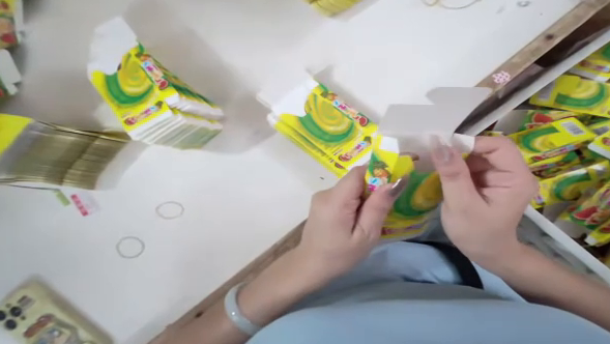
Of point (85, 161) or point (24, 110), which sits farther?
point (24, 110)

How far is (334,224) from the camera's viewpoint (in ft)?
0.761

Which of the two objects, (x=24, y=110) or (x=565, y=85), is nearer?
(x=565, y=85)

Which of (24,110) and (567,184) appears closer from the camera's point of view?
(567,184)

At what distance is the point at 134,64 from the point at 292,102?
175mm

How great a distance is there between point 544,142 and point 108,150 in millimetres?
560

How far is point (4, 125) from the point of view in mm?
380

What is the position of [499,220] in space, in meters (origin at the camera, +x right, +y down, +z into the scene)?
(0.130, 0.042, 0.212)

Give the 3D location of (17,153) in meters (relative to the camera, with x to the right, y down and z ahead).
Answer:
(-0.309, -0.030, 0.387)

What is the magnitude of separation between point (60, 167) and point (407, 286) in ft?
1.379

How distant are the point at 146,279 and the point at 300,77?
1.240 ft

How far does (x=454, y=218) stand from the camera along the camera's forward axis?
220 mm

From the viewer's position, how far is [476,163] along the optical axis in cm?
22.1

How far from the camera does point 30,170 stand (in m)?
0.398

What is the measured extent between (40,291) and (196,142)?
1.055ft

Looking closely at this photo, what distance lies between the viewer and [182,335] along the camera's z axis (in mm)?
309

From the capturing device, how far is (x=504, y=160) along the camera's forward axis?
0.670 ft

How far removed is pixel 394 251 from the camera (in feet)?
1.221

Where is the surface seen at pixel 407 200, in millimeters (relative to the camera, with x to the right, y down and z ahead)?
(77, 27, 242)

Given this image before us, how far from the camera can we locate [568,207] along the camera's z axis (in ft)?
1.394

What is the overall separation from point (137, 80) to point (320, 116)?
0.651 feet
